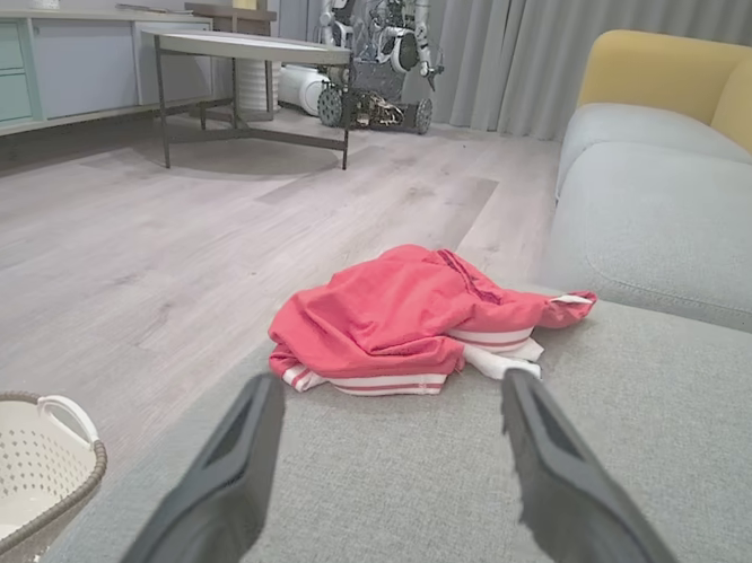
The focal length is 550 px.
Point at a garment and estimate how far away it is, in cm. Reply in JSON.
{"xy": [411, 314], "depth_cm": 38.0}
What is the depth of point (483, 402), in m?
0.37
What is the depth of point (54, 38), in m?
1.87
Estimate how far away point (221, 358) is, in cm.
105.2
